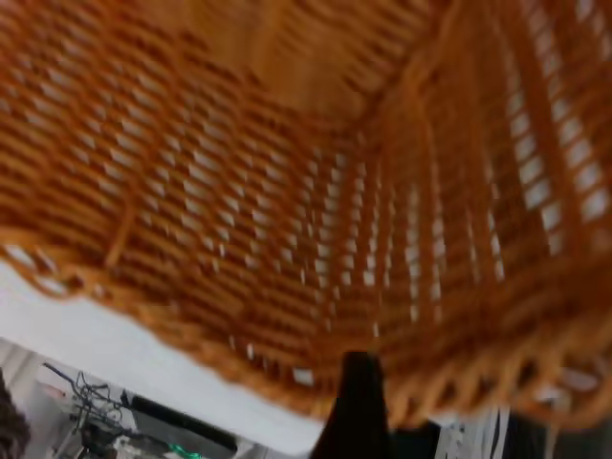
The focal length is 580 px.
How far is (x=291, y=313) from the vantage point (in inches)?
7.62

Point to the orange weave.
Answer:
[287,191]

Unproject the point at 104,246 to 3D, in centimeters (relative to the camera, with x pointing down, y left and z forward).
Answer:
(0.4, 6.1, 18.1)

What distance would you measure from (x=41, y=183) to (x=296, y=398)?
10.3 cm

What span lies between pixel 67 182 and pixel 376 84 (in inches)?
4.14

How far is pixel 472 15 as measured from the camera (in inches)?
6.56

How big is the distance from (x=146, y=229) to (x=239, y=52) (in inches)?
2.72

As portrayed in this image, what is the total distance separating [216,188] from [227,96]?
0.036 meters

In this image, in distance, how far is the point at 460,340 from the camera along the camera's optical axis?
0.140 metres

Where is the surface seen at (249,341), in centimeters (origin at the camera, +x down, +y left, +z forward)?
(3.4, 1.7, 18.6)

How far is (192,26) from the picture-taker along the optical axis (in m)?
0.199

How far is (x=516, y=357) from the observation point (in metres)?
0.125

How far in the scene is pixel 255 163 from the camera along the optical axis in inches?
8.30

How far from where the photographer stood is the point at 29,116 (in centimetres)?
18.6

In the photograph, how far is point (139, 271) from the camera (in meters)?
0.183
